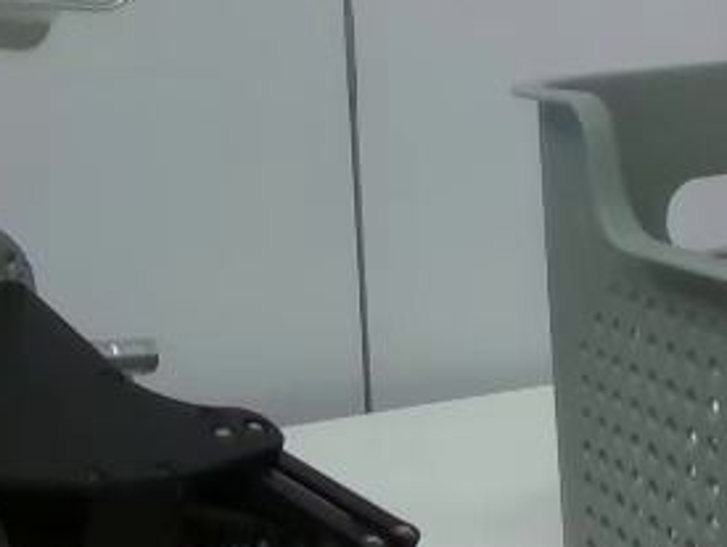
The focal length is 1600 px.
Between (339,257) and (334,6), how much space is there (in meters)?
0.14

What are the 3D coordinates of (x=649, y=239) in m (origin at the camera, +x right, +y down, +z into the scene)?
(0.073, -0.009, 0.419)

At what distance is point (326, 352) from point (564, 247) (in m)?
0.42

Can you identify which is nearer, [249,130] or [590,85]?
[590,85]

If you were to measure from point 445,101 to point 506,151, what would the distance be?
4.5 cm

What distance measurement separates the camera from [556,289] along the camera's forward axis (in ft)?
1.56

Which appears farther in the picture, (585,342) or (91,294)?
(91,294)

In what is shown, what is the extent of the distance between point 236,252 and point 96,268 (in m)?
0.08

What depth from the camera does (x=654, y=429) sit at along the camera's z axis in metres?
0.43

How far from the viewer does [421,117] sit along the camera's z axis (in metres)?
0.87

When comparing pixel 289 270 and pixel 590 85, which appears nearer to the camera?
pixel 590 85

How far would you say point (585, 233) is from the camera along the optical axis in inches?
17.67

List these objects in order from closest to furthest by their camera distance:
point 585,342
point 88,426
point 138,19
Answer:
1. point 88,426
2. point 585,342
3. point 138,19

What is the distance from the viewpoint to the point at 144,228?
2.748ft

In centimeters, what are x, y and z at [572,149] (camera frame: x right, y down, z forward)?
(5.8, -3.5, 45.5)

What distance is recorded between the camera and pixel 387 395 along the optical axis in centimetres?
88.8

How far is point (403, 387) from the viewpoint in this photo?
89.1 cm

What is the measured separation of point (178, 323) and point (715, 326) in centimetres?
49.4

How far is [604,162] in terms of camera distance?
1.446ft

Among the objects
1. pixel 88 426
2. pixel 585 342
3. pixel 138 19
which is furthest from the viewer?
pixel 138 19

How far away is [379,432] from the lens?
2.654 ft

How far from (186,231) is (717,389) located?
48.3cm

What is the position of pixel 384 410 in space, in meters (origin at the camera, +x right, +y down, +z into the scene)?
(0.012, 0.076, 0.887)
